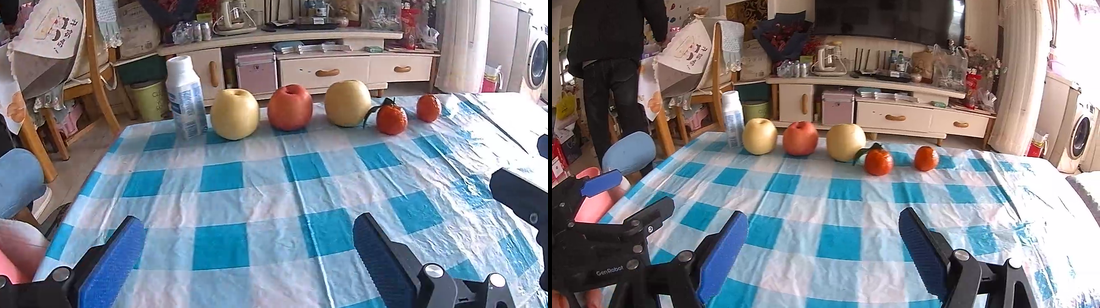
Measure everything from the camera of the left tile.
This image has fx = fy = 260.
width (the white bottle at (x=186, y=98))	5.5 cm
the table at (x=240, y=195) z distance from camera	30.9 cm
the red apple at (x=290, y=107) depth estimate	39.4 cm
